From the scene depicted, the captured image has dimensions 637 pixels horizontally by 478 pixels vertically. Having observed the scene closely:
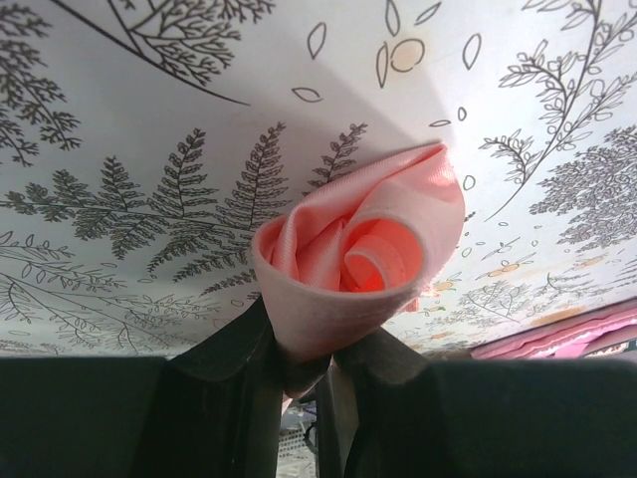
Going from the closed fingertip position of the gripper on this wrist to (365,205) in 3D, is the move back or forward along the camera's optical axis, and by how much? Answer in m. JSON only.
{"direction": "back", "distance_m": 0.044}

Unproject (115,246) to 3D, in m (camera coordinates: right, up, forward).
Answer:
(-0.059, -0.001, 0.118)

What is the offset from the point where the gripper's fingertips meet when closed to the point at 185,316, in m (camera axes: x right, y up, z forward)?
(-0.056, -0.016, 0.029)

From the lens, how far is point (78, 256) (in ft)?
0.39

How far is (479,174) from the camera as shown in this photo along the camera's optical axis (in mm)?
121

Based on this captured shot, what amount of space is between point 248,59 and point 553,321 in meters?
0.40

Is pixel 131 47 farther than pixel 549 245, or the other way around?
pixel 549 245

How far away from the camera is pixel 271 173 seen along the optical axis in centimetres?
10.2

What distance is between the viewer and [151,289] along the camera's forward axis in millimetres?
148

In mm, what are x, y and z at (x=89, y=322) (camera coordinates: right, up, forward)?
(-94, -34, 164)

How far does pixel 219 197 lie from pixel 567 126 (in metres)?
0.10

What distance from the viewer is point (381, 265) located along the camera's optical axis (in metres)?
0.10

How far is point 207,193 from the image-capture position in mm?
104

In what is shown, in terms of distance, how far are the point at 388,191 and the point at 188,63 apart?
5.8 cm

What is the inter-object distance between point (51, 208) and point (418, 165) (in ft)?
0.32

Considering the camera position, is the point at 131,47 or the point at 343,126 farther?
the point at 343,126

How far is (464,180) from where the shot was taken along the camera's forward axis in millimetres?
122

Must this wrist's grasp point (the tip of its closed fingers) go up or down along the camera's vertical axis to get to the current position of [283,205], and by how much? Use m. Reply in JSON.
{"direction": "up", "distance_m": 0.029}

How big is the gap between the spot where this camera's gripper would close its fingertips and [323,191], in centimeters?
5.3

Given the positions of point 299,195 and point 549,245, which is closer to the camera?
point 299,195

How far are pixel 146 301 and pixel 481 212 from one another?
13.4cm

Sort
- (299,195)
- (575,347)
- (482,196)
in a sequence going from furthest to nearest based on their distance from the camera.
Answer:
(575,347)
(482,196)
(299,195)

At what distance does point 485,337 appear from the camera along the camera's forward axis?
372 mm

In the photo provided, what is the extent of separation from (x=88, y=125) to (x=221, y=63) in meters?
0.03

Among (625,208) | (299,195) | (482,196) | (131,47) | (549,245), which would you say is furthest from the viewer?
(549,245)

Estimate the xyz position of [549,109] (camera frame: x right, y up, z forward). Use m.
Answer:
(0.062, 0.035, 0.100)

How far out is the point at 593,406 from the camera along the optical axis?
31mm
